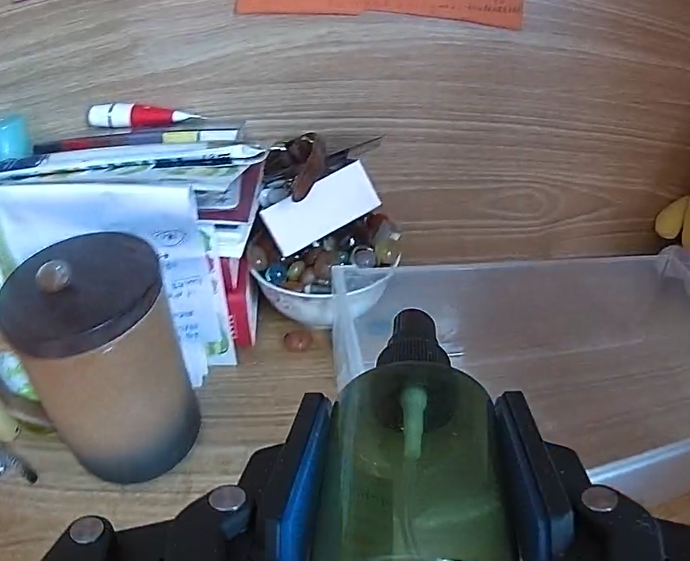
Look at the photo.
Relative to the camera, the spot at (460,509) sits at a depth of 7.5 centimeters.
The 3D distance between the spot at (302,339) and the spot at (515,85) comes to 25.2 centimeters.
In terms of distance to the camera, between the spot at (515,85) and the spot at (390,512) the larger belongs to the spot at (515,85).
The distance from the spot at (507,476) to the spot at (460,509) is 1.6 centimeters.
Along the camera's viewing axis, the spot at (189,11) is 29.1 centimeters out.
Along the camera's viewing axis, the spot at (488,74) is 33.7 centimeters out.
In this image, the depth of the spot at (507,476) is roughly 8.6 centimeters.
